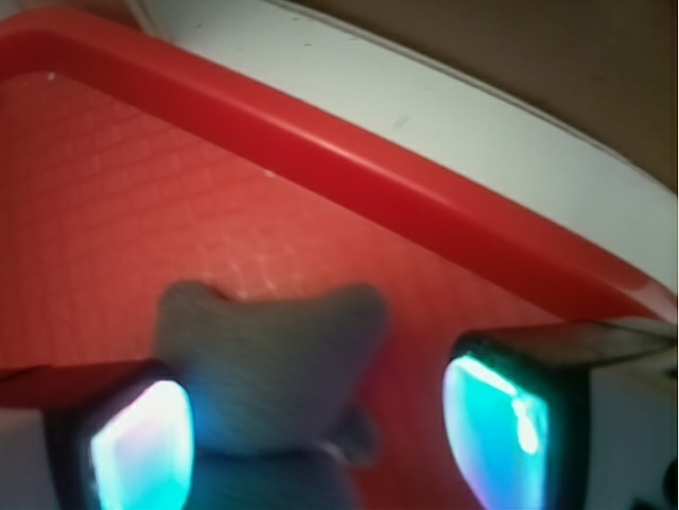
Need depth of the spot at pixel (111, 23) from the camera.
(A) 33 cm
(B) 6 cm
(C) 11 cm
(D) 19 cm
C

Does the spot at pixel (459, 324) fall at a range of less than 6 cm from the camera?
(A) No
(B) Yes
A

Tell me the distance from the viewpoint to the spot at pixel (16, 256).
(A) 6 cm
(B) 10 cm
B

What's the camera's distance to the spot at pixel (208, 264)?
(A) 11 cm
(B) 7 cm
A

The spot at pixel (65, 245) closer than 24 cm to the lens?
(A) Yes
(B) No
A

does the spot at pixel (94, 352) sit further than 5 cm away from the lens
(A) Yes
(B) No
A

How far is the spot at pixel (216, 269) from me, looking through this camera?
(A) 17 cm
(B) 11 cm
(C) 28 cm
B

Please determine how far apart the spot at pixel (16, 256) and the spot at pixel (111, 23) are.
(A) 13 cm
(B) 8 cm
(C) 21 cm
B

